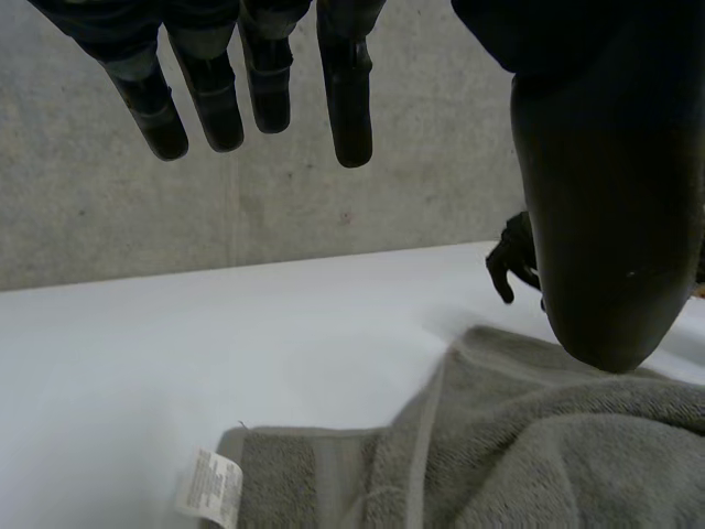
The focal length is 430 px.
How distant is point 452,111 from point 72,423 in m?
0.810

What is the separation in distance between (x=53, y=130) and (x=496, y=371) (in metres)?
0.609

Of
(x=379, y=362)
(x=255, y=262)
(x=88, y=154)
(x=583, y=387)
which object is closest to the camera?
(x=583, y=387)

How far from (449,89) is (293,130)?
34.7 centimetres

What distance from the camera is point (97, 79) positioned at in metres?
0.560

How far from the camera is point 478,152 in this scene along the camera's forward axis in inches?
37.00

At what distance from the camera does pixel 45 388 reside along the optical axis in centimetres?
37.4

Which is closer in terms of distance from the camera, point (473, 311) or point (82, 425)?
point (82, 425)

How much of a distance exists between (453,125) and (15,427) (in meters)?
0.833

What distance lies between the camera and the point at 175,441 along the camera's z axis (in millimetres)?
322

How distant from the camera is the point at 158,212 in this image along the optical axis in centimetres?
64.3

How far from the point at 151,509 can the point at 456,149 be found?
2.718 ft

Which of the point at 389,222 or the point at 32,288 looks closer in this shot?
the point at 32,288

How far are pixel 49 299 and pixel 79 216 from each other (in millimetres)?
119

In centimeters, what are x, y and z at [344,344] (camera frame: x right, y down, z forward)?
(-1.0, 8.5, 48.2)

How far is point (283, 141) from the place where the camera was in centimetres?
71.2

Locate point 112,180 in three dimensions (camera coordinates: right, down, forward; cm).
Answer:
(-33.7, -12.3, 60.1)

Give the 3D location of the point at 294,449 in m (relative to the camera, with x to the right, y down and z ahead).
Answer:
(-0.042, 0.128, 0.306)

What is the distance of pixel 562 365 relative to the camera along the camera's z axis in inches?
17.44

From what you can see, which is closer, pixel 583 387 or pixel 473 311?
pixel 583 387

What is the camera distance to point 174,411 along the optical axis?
1.161 ft

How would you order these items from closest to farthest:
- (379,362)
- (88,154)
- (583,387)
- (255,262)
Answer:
(583,387) < (379,362) < (88,154) < (255,262)

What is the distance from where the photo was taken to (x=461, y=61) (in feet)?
2.782
